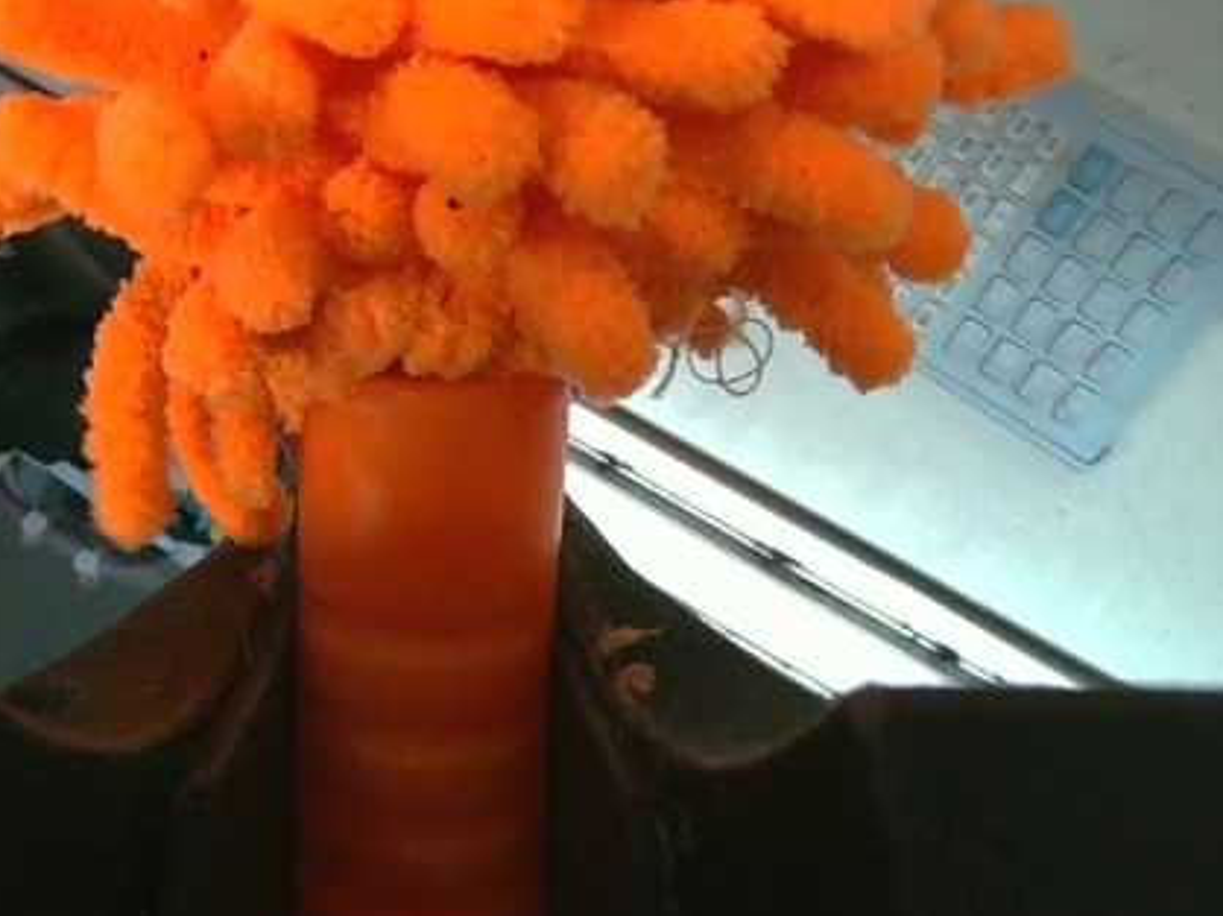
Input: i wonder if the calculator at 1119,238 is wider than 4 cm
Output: Yes.
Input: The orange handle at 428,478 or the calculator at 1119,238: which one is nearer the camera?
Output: The orange handle.
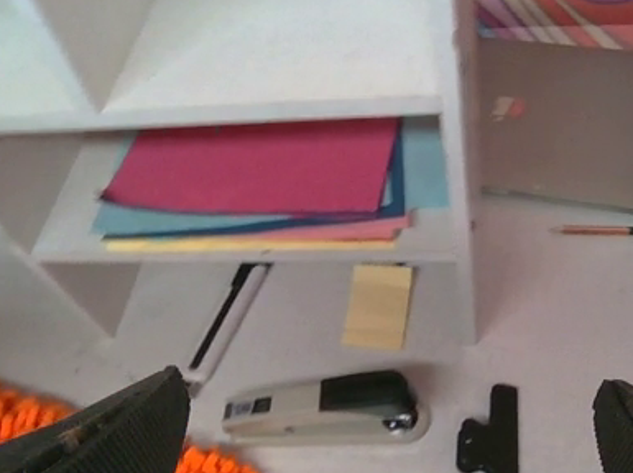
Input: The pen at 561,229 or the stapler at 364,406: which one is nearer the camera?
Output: The stapler.
